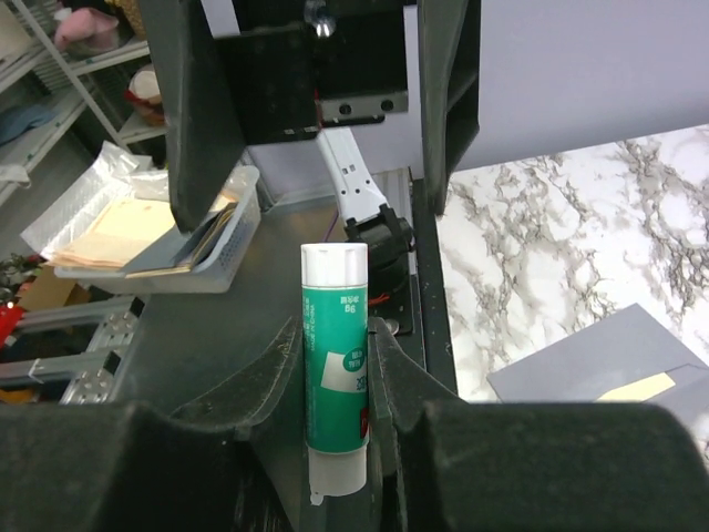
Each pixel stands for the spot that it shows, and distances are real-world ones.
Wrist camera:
The point at 615,150 and the point at 327,288 are 813 millimeters apart.
From the viewpoint of this photo, the point at 455,256 is 690 millimeters away.
Looking at the point at 615,150 and the point at 327,288, what sits nearer the lens is the point at 327,288.
